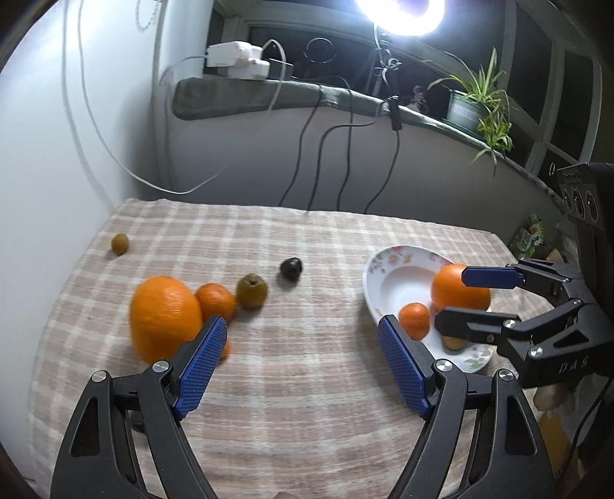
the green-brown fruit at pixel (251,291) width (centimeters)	3.0
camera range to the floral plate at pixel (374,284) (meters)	0.236
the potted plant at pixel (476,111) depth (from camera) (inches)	15.7
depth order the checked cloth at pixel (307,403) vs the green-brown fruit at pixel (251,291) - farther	green-brown fruit
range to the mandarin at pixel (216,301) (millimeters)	188
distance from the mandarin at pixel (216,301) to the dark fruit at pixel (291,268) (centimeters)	9.0
